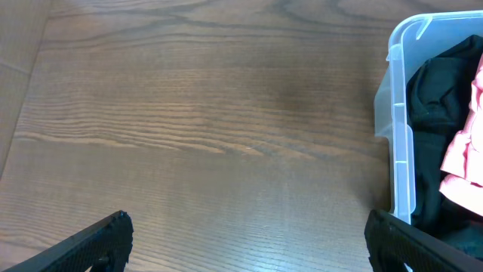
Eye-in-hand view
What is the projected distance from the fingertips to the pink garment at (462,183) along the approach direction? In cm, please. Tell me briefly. Around 11.4 centimetres to go.
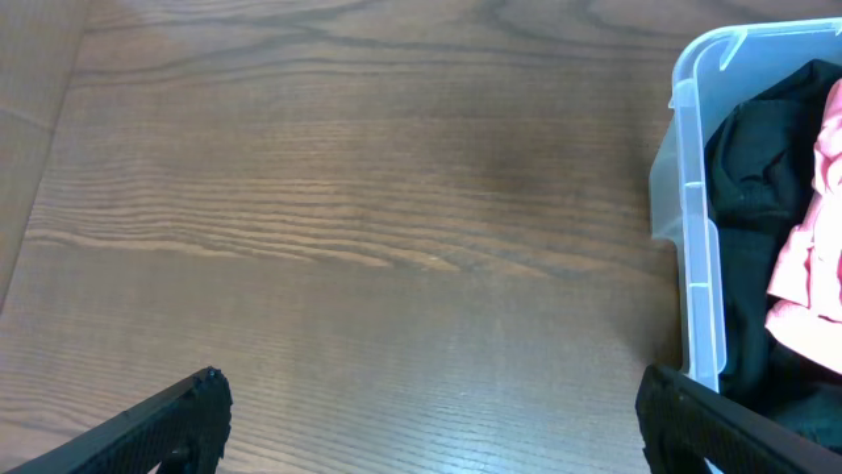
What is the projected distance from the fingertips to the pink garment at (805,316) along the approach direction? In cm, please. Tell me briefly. Around 11.5 centimetres to go.
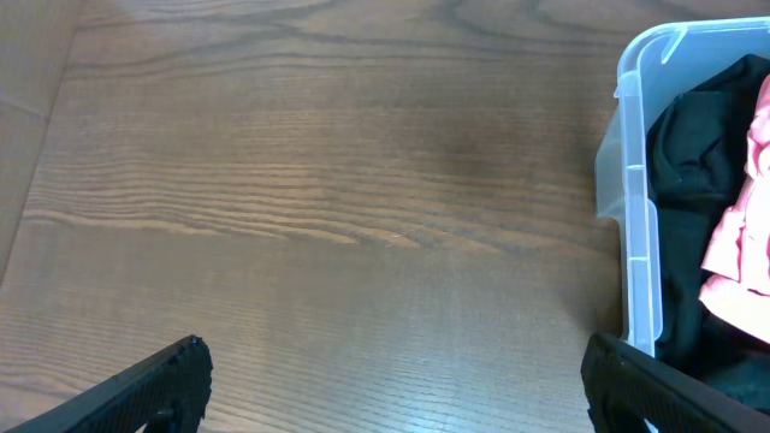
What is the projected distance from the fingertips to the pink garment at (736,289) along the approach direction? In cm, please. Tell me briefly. Around 11.5 centimetres to go.
